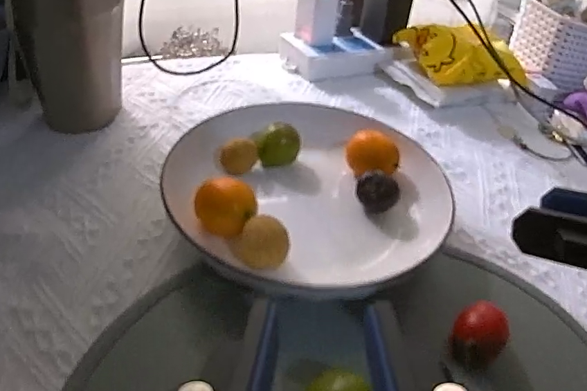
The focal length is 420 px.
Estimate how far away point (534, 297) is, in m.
0.244
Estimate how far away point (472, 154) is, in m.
0.355
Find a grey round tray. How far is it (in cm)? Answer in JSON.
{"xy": [183, 317], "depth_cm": 20.2}
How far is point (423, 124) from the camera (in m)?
0.380
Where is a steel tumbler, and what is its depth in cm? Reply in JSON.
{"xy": [71, 19], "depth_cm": 23.7}
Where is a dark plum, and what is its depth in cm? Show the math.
Position in the image: (377, 192)
Endpoints: (369, 172), (387, 211)
Size in the image = √((387 − 369)² + (211 − 172)²) = 43 px
Actual size ≈ 2.6 cm
Depth = focal length × actual size ÷ size in the image = 420 × 2.6 ÷ 43 = 25.4 cm
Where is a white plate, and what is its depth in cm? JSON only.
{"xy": [411, 260], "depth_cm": 22.0}
